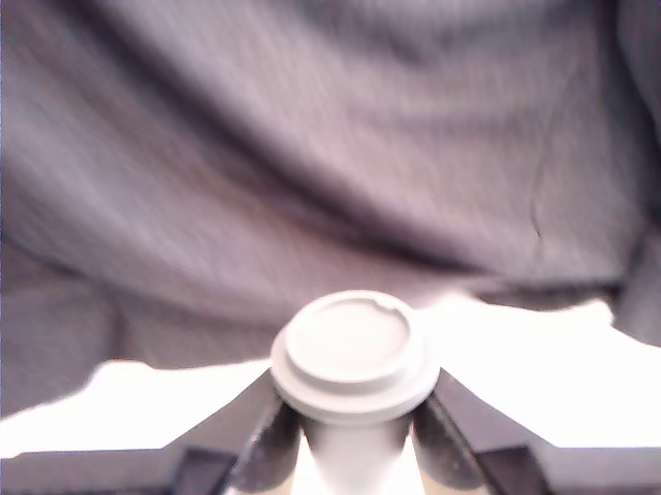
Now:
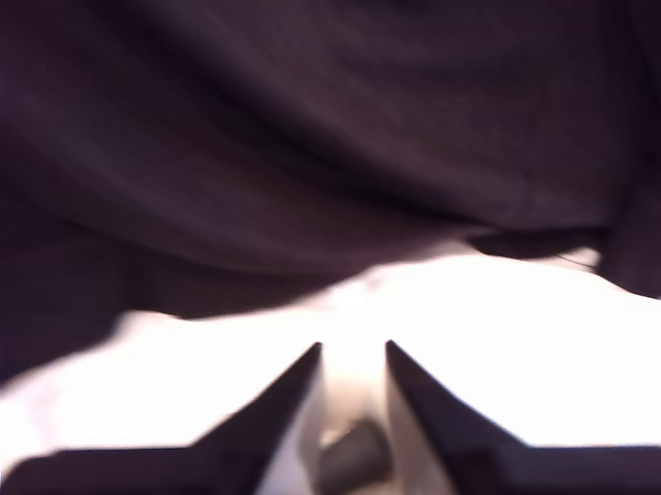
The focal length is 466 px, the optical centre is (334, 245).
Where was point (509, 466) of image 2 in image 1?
on the gripper
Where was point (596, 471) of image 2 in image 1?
on the gripper
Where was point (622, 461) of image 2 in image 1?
on the gripper
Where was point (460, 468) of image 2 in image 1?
on the gripper
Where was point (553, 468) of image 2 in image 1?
on the gripper
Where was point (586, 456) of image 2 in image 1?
on the gripper
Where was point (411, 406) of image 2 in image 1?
on the gripper
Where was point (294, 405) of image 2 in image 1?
on the gripper
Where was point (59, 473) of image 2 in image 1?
on the gripper
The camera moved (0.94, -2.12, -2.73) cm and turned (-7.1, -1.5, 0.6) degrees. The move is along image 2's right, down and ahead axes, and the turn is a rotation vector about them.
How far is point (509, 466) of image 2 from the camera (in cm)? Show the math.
In image 1: it moves with the camera, so can't triangulate
Depth by eye ≈ 5.4 cm
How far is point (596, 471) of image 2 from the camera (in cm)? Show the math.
In image 1: it moves with the camera, so can't triangulate
Depth by eye ≈ 5.3 cm
